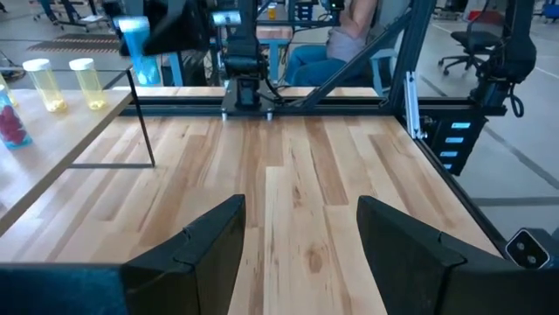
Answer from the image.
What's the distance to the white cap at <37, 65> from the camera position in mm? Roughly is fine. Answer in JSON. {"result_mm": 342}
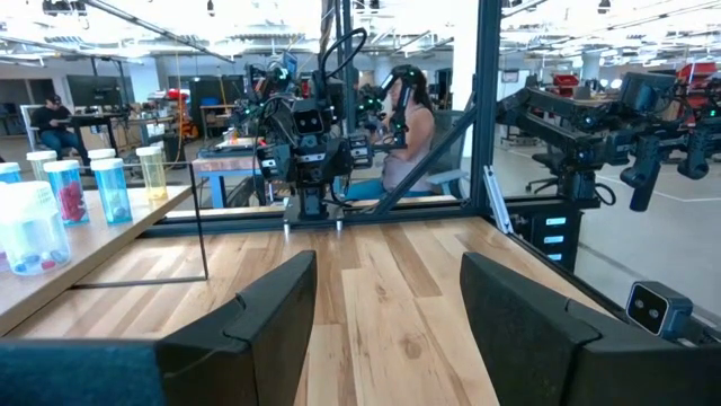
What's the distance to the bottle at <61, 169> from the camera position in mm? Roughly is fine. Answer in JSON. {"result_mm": 350}
